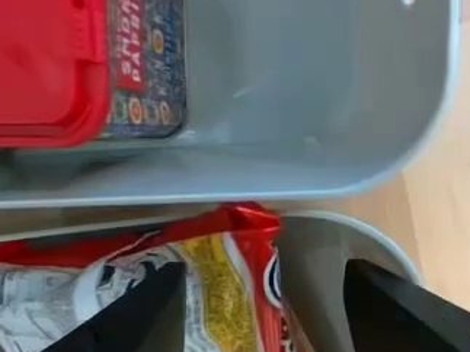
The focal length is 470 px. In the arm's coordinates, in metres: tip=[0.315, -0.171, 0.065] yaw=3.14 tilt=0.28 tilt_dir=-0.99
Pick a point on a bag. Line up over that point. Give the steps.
Bag: at (221, 304)
Going straight down, the gripper lands at: (274, 285)
Offset right in the image ≈ -0.011 m
Offset up in the image ≈ -0.005 m
Image right, in the arm's axes = (cos(yaw), sin(yaw)) = (cos(3.14), sin(3.14)) = (-1.000, 0.002)
Image up, in the arm's axes = (-sin(yaw), cos(yaw)) = (-0.002, -1.000)
Move = offset right × image right + offset up × image up = -0.011 × (-1.000, 0.002) + (-0.005) × (-0.002, -1.000) = (0.011, 0.005) m
New position = tip + move = (0.315, -0.171) + (0.011, 0.005) = (0.326, -0.166) m
Distance to move = √(0.011² + 0.005²) = 0.012 m
Lined up to begin with (within 0.02 m)? 0.012 < 0.02, so yes
